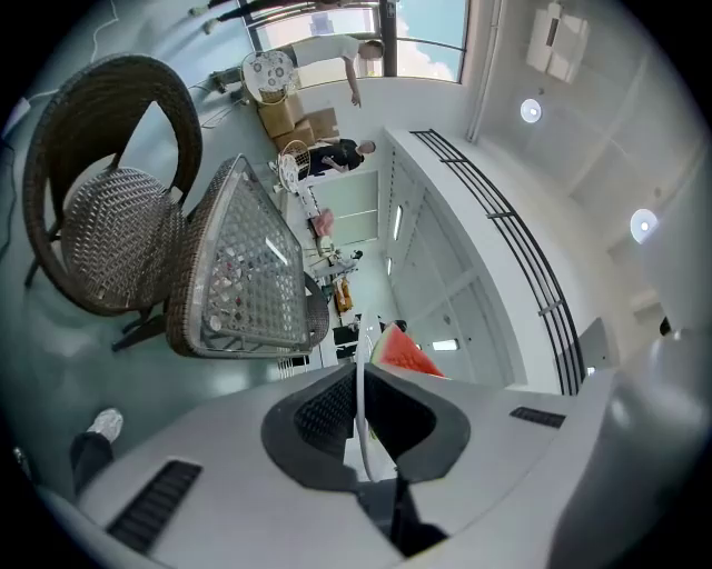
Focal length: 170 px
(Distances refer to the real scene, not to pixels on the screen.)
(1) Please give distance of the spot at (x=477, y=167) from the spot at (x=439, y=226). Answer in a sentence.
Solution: They're about 1.52 m apart.
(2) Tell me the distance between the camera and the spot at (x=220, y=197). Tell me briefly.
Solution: About 0.31 m from the camera.
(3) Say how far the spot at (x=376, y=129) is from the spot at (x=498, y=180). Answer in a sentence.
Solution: That's roughly 2.75 m.
